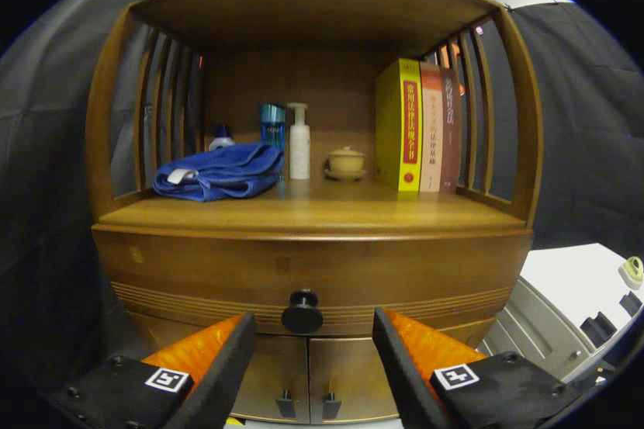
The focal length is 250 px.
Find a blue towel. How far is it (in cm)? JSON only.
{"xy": [221, 172], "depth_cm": 33.8}
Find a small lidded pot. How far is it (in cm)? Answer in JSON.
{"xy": [346, 161], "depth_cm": 48.5}
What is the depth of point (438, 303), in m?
0.262
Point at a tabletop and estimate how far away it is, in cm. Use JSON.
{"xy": [310, 215], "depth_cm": 27.5}
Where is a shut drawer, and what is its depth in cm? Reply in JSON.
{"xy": [310, 273], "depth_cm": 24.8}
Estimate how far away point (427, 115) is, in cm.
37.6
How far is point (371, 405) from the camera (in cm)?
33.2
